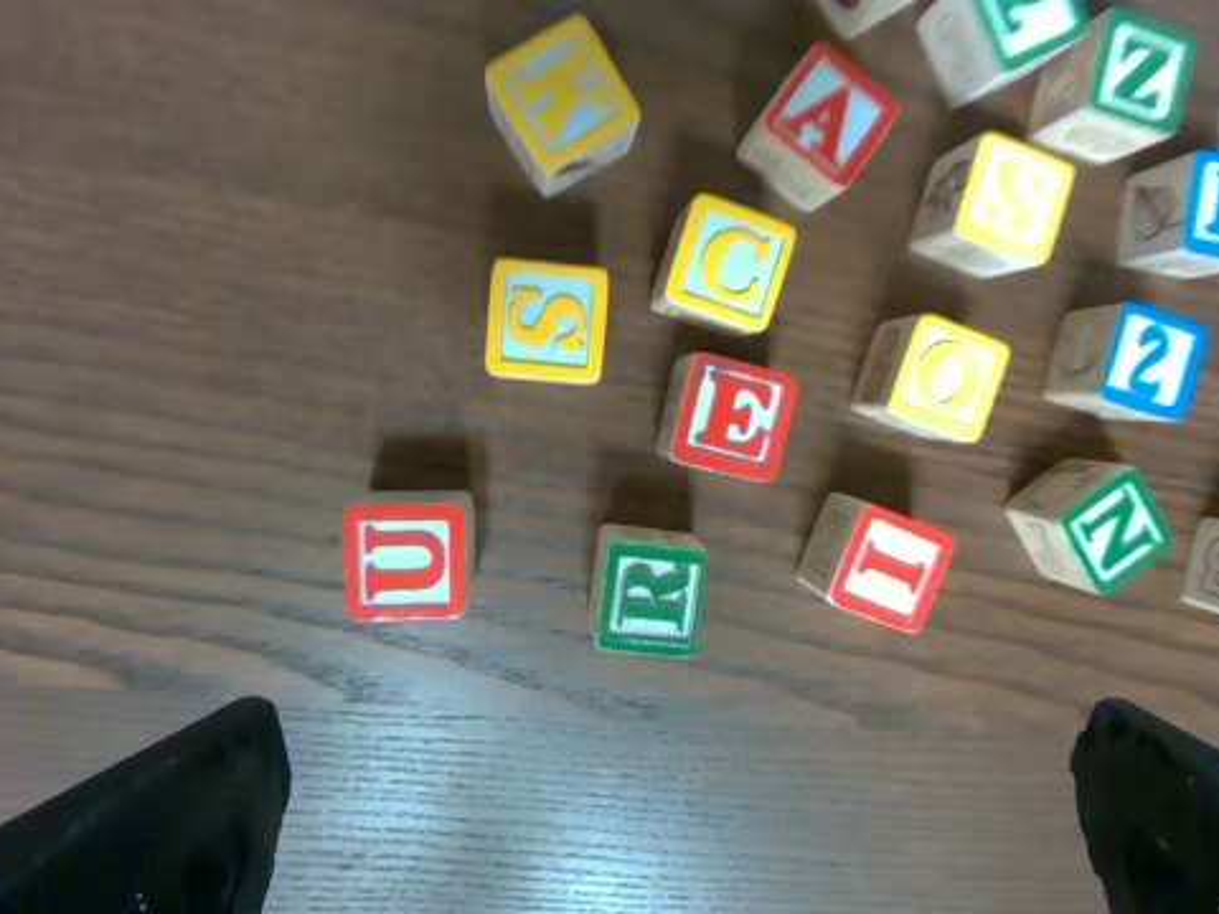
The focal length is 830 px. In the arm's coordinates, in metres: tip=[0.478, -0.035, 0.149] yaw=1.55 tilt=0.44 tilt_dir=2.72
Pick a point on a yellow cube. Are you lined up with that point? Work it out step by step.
Yellow cube: pixel (727, 262)
Where the gripper would land: (576, 543)
Gap right in the image ≈ 0.037 m
Gap up in the image ≈ 0.080 m
Image right, in the arm's axes = (cos(yaw), sin(yaw)) = (cos(1.55), sin(1.55)) = (0.021, 1.000)
Image up, in the arm's axes = (-sin(yaw), cos(yaw)) = (-1.000, 0.021)
Move = gap right * image right + gap up * image up = 0.037 * (0.021, 1.000) + 0.080 * (-1.000, 0.021) = (-0.079, 0.039) m
Goal = tip + move = (0.478, -0.035) + (-0.079, 0.039) = (0.399, 0.004) m
Distance to move = sqrt((-0.079)^2 + 0.039^2) = 0.088 m
Lined up (within 0.02 m)? 0.088 >= 0.02, so no
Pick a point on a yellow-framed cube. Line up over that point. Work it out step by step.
Yellow-framed cube: pixel (935, 366)
Where the gripper would land: (576, 543)
Gap right in the image ≈ 0.098 m
Gap up in the image ≈ 0.053 m
Image right, in the arm's axes = (cos(yaw), sin(yaw)) = (cos(1.55), sin(1.55)) = (0.021, 1.000)
Image up, in the arm's axes = (-sin(yaw), cos(yaw)) = (-1.000, 0.021)
Move = gap right * image right + gap up * image up = 0.098 * (0.021, 1.000) + 0.053 * (-1.000, 0.021) = (-0.051, 0.099) m
Goal = tip + move = (0.478, -0.035) + (-0.051, 0.099) = (0.427, 0.064) m
Distance to move = sqrt((-0.051)^2 + 0.099^2) = 0.111 m
Lined up already (within 0.02 m)? 0.111 >= 0.02, so no
